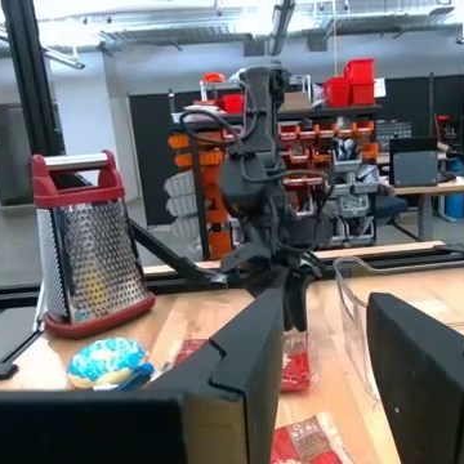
**Question:** How far in front of the end effector tip, along its axis, is the blue-frosted donut? [millimetres]
**Answer:** Estimated 292 millimetres.

**Question:** The blue-frosted donut is the target. How far do I shift sideways and vertically to align? [millimetres]
**Answer:** 214 millimetres left and 245 millimetres down to line up with the blue-frosted donut.

**Question:** how far to the red popcorn packet at pixel 304,440 from the fingertips
[millimetres]
**Answer:** About 289 millimetres.

